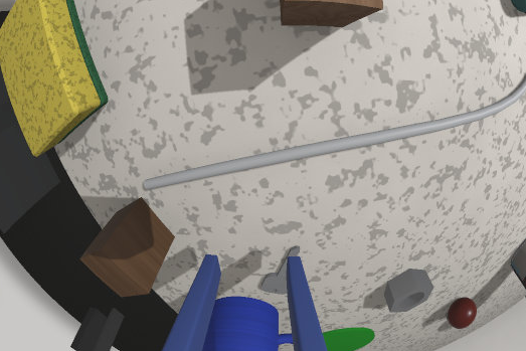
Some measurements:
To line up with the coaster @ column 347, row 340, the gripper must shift right.
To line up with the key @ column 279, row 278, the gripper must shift right.
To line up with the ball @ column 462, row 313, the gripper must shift right.
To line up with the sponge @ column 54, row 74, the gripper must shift left.
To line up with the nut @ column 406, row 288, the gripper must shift right.
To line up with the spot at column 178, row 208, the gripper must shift left.
